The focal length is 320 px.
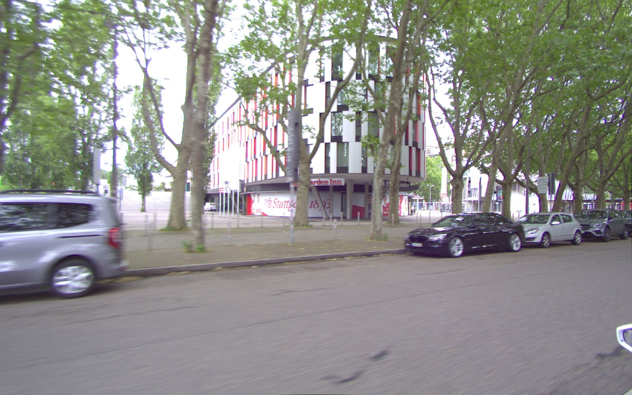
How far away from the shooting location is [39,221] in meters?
5.51

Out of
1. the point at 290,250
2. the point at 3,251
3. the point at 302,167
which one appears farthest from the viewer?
the point at 302,167

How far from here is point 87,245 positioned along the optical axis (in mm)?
5746

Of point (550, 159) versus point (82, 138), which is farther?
point (550, 159)

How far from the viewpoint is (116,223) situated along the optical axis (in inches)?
239

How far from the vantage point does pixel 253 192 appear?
1924 inches

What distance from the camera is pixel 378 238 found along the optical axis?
1338 centimetres

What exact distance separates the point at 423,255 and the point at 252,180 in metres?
39.0

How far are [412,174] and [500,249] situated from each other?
2413 centimetres

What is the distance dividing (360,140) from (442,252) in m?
22.8

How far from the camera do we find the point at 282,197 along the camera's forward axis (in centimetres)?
4315

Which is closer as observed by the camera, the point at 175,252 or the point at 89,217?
the point at 89,217

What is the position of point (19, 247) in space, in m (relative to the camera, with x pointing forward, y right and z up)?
(5.29, -4.89, -0.75)

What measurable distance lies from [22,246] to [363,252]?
29.0ft

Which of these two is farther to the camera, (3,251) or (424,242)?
(424,242)

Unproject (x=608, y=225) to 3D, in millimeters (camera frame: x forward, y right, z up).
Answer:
(16639, 14887, -1249)

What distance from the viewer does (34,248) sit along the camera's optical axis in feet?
17.6

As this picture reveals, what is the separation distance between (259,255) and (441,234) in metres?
5.76

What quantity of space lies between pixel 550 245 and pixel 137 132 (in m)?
65.2

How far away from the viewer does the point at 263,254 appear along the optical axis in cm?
961

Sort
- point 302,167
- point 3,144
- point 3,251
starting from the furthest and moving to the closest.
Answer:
point 302,167, point 3,144, point 3,251

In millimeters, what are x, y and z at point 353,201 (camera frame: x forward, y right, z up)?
(44162, 4776, -238)

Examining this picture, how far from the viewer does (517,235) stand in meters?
12.4
